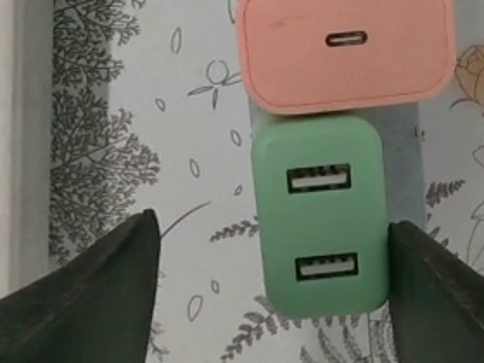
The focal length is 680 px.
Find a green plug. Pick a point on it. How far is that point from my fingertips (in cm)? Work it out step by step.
Where the fingertips would meet: at (270, 233), depth ≈ 14.9 cm
Green plug: at (318, 175), depth ≈ 13.5 cm
Forward = object depth - fingertip depth = 13.5 - 14.9 = -1.4 cm
Right of the fingertips ≈ 1.0 cm
Down from the fingertips ≈ -1.3 cm
Total distance = √(forward² + right² + down²) = √((-1.4)² + 1.0² + (-1.3)²) = 2.2 cm
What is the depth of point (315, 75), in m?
0.133
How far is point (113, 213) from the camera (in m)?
0.207
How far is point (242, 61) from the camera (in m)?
0.133
